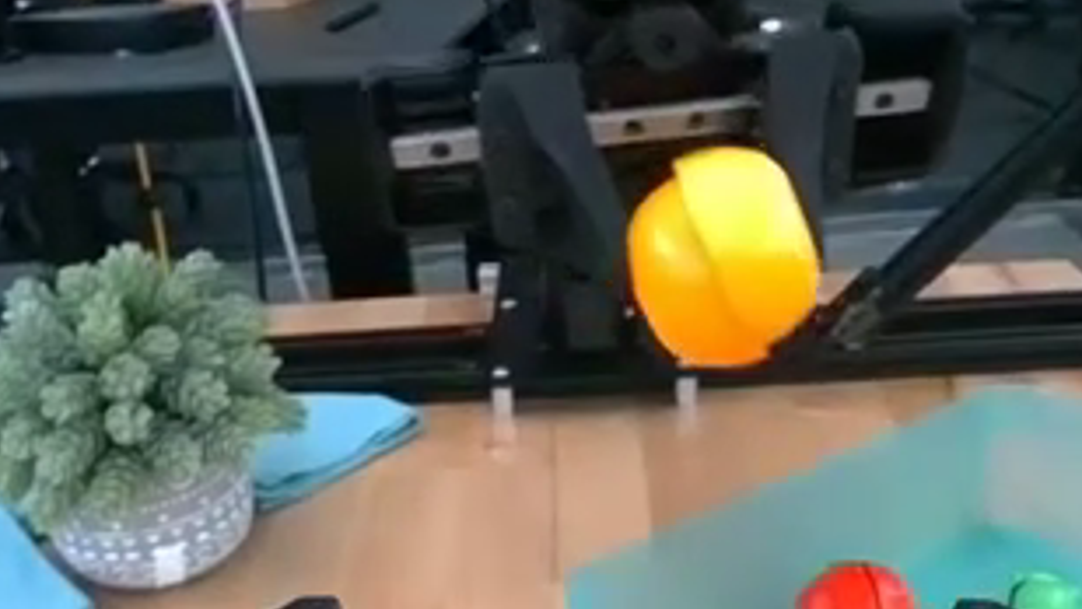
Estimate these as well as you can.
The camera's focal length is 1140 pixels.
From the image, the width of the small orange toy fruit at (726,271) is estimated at 49 millimetres.
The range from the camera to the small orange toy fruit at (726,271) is 295 millimetres.
